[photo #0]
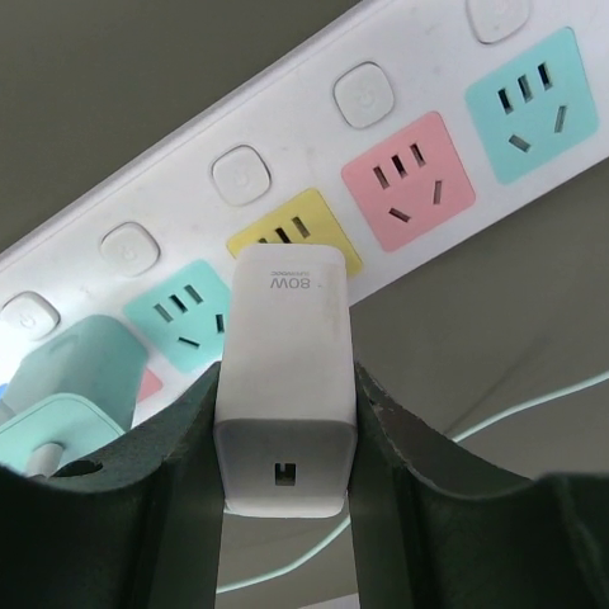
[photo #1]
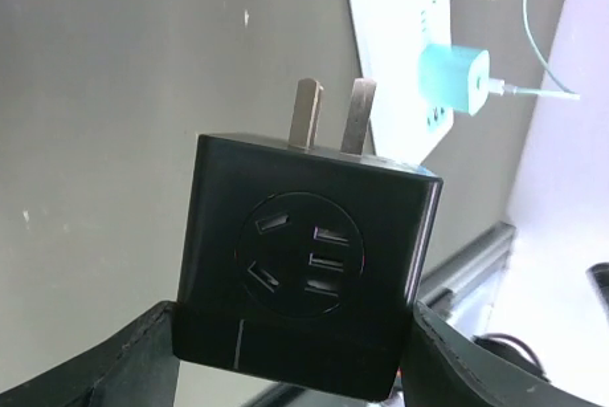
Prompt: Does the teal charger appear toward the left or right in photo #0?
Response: Left.

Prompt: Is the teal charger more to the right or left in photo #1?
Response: Right.

